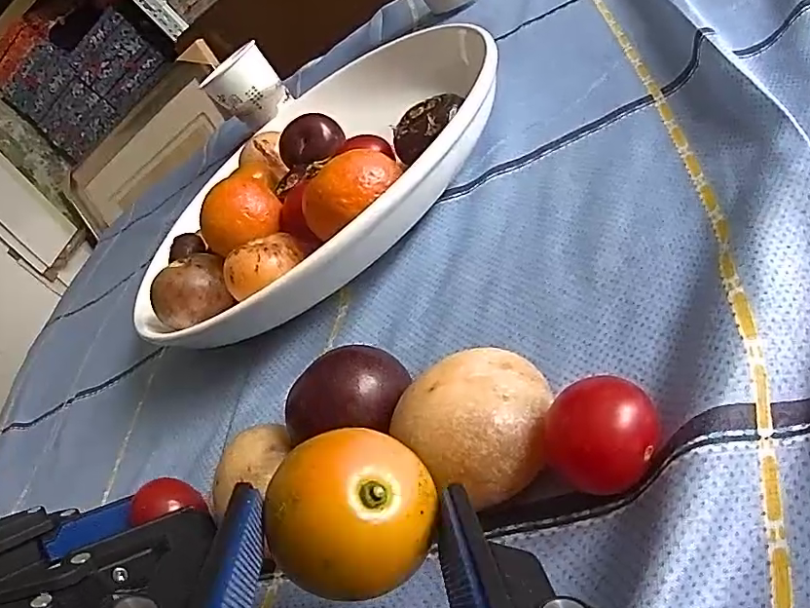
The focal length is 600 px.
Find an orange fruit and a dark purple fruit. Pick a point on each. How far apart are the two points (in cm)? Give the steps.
Orange fruit: at (350, 500), depth ≈ 11.1 cm
Dark purple fruit: at (312, 139), depth ≈ 33.2 cm
Offset in the image plane ≈ 15.1 cm
Depth offset = 33.2 - 11.1 = 22.1 cm
Straight-line distance = √(offset in the image plane² + depth offset²) = √(15.1² + 22.1²) = 26.8 cm
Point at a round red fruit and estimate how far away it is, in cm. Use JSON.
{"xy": [600, 430], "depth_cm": 12.2}
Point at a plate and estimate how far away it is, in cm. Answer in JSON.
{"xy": [367, 95], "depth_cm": 39.0}
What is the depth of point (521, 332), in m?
0.186
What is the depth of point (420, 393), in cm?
15.3
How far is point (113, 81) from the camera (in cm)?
150.0
